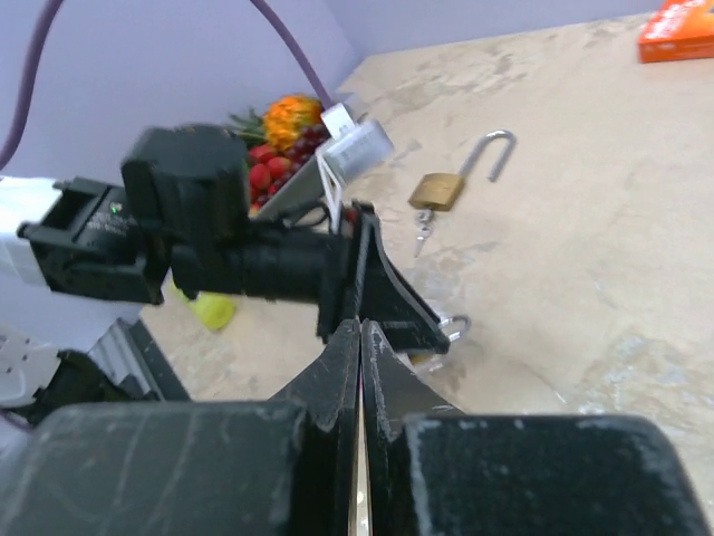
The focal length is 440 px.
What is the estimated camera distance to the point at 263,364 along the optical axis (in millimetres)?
526

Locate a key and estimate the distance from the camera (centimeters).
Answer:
(423, 232), 50.8 centimeters

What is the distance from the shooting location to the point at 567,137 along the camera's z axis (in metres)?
0.474

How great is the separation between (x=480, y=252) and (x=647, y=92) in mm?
243

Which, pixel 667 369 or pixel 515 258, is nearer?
pixel 667 369

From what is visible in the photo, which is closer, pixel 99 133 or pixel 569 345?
pixel 569 345

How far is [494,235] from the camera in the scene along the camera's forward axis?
449 mm

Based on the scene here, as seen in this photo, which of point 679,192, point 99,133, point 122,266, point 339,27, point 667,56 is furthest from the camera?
point 339,27

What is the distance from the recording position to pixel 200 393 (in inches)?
21.96

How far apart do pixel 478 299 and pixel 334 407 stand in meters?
0.356

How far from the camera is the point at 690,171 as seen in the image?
0.371 m

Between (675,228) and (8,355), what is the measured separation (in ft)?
2.085

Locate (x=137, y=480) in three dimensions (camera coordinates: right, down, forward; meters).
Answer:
(-0.016, 0.014, 0.030)

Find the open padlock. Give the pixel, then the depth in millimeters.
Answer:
(438, 190), 516 millimeters

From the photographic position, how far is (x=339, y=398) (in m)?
0.080

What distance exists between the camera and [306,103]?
2.380 ft

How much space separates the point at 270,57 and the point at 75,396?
68.1 centimetres

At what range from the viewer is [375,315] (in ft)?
1.035

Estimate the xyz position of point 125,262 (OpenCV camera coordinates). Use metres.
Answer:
(-0.161, -0.008, 0.292)
